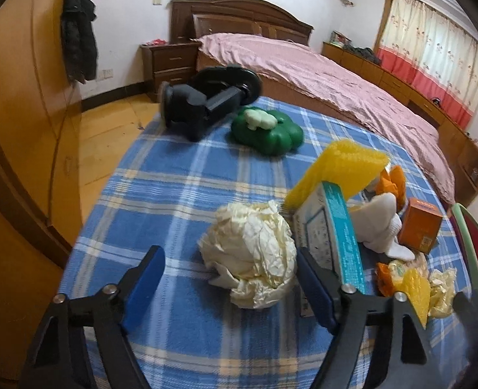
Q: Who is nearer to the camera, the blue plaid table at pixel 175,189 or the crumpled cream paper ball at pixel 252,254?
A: crumpled cream paper ball
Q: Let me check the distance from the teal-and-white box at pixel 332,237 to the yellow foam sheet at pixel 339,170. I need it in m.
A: 0.050
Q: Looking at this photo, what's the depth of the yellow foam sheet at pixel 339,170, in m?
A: 0.129
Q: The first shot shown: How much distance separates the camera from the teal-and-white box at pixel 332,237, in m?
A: 0.109
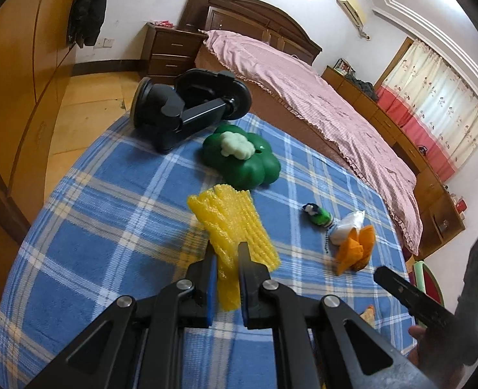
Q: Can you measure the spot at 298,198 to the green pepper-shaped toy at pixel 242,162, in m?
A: 0.097
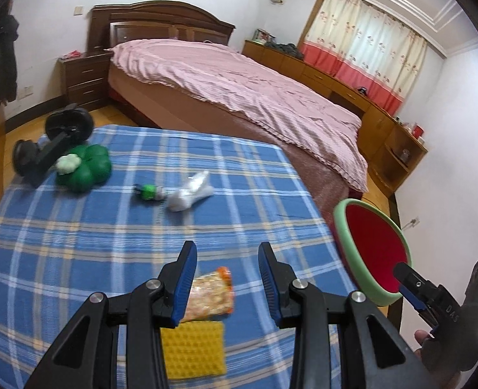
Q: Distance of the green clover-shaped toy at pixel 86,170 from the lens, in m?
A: 0.212
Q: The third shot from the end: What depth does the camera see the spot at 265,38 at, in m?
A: 1.639
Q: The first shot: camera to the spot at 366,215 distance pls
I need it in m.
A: 0.141
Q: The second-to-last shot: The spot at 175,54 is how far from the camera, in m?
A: 1.225
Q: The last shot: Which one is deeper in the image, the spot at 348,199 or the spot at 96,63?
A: spot at 96,63
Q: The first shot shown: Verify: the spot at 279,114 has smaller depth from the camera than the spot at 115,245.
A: no
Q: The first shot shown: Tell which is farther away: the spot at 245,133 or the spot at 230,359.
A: spot at 245,133
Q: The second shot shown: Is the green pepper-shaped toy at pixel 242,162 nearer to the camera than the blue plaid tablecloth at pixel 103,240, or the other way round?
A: blue plaid tablecloth
